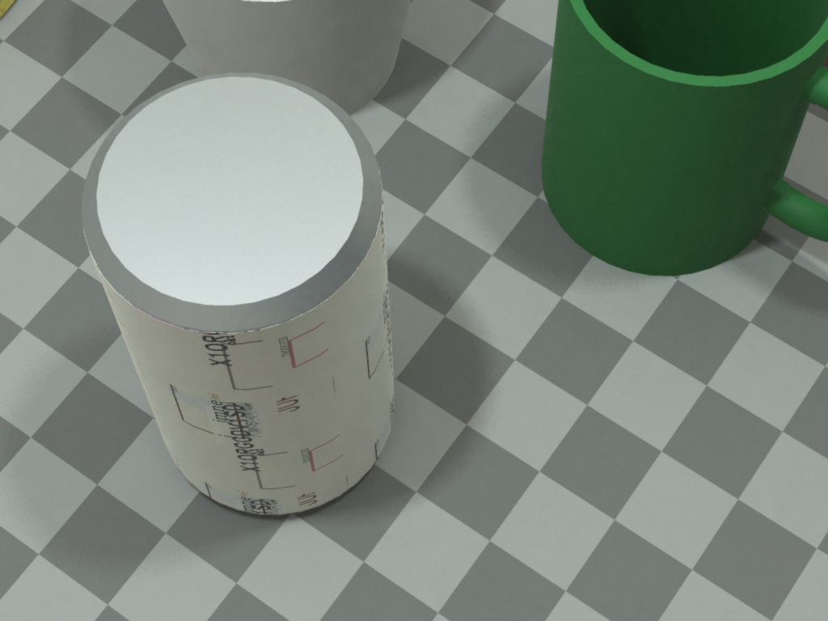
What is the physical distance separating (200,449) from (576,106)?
13.3 centimetres

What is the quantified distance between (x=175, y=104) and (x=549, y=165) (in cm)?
14.6

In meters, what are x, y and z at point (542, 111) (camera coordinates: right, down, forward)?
(0.040, -0.062, 0.506)

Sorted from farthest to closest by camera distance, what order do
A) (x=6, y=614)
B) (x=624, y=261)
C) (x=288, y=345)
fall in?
(x=624, y=261) → (x=6, y=614) → (x=288, y=345)

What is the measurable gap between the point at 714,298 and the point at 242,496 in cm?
15.0

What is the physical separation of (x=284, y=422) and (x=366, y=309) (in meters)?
0.038

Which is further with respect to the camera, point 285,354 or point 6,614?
point 6,614

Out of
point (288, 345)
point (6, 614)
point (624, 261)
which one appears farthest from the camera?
point (624, 261)

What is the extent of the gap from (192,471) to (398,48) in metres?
0.152

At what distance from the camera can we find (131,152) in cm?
35.7

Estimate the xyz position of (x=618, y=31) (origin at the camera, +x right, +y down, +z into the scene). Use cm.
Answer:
(6.1, -8.3, 48.1)

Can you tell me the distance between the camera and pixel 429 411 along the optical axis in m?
0.461

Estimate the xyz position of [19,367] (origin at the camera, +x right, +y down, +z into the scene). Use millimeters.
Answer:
(-114, 16, 469)

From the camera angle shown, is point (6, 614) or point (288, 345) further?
point (6, 614)

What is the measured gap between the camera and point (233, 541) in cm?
44.4

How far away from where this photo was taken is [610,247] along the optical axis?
1.551 ft

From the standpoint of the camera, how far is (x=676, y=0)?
473 millimetres

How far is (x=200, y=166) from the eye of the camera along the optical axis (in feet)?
1.166

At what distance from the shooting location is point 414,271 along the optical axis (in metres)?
0.481

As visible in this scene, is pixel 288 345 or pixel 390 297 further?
pixel 390 297

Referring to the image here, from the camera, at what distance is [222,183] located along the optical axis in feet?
1.159

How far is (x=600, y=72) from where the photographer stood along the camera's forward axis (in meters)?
0.408

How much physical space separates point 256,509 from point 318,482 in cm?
2.2
